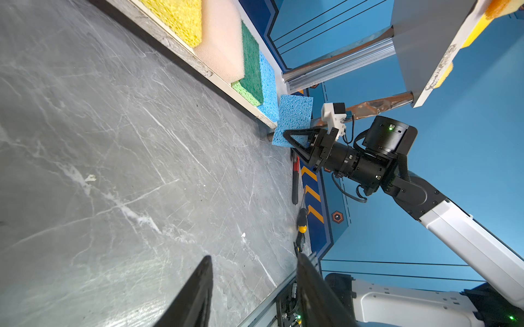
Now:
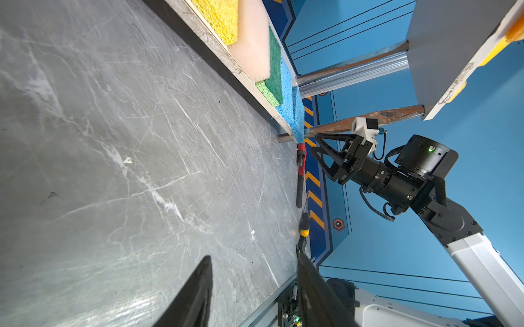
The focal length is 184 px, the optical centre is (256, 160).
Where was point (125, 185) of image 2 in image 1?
[89, 204]
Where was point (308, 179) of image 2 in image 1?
[304, 174]
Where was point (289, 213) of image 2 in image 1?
[284, 211]
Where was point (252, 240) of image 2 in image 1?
[243, 243]
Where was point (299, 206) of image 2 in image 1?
[295, 202]
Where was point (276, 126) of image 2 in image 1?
[263, 125]
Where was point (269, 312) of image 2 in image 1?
[267, 313]
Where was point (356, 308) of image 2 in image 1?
[353, 299]
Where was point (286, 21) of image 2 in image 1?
[269, 14]
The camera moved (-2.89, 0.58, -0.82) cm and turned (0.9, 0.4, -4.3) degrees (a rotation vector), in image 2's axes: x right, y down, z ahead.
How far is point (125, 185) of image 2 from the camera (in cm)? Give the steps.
Match in image 1: (89, 204)
Lens distortion: small
With the camera's turn undone = (89, 204) rotated by (-0.9, -0.4, 4.3) degrees = (83, 195)
Shift in x = 83 - 125 = -42 px
Pixels from centre = 83 - 256 = -173 px
Depth = (focal length * move right - pixels from centre * move ahead) / shift = (184 * (-2.89) - (-173) * (-0.82)) / (-42) = (-531.76 - 141.86) / (-42) = -673.62 / (-42) = 16.0 cm
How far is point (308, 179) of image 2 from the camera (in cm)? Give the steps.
Match in image 1: (304, 174)
Lens distortion: small
With the camera's turn undone = (304, 174) rotated by (-0.9, -0.4, 4.3) degrees = (301, 180)
Shift in x = 301 - 308 = -7 px, too small to triangulate
Estimated depth ≈ 82.1 cm
